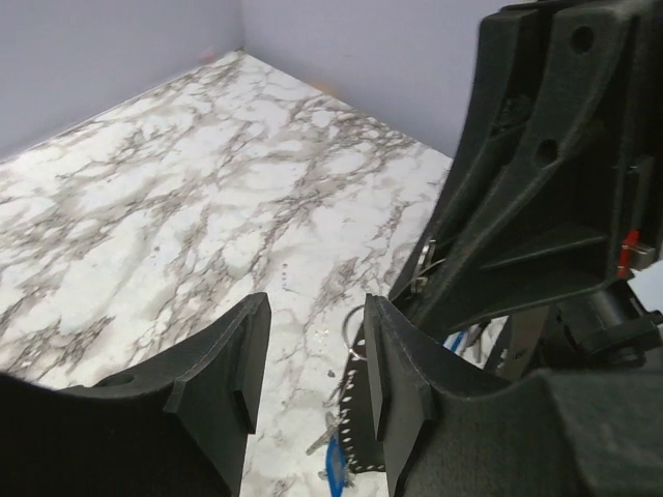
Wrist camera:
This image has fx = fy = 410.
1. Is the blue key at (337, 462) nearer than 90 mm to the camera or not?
No
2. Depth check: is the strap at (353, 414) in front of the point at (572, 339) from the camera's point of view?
Yes
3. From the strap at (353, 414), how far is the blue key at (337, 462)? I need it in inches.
1.8 in
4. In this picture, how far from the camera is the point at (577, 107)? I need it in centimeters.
12.1 cm
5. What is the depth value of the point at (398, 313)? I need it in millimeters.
120 mm
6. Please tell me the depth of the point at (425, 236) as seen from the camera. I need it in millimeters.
163 mm
